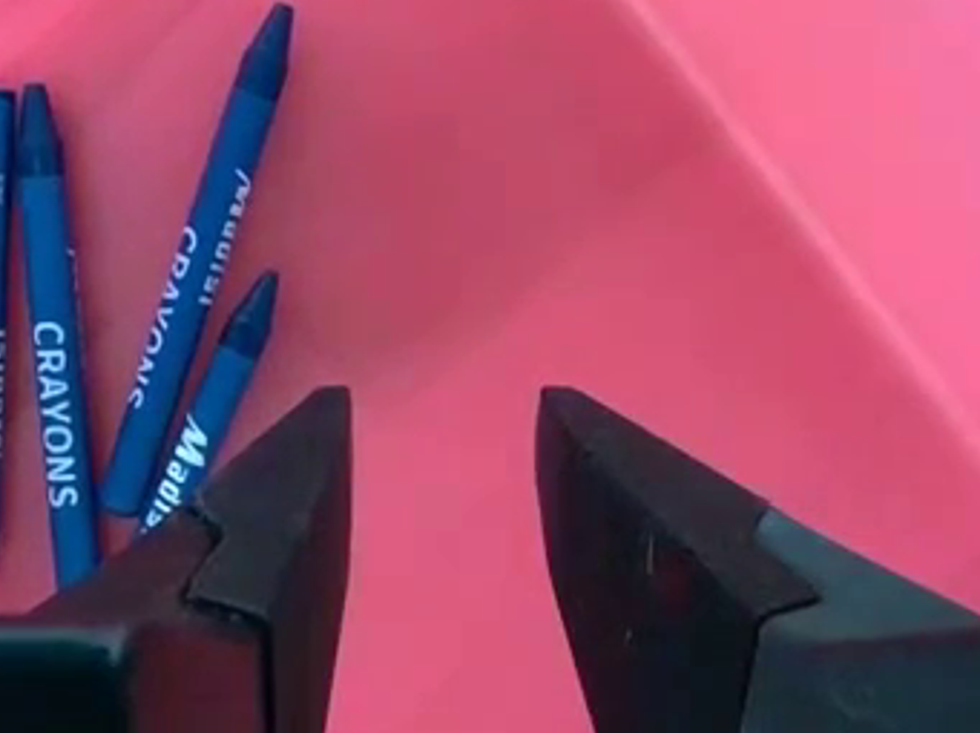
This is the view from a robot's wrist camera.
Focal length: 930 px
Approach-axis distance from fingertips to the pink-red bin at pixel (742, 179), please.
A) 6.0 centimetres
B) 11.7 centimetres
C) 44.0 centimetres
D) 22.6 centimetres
A) 6.0 centimetres
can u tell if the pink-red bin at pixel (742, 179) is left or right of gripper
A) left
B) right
B) right
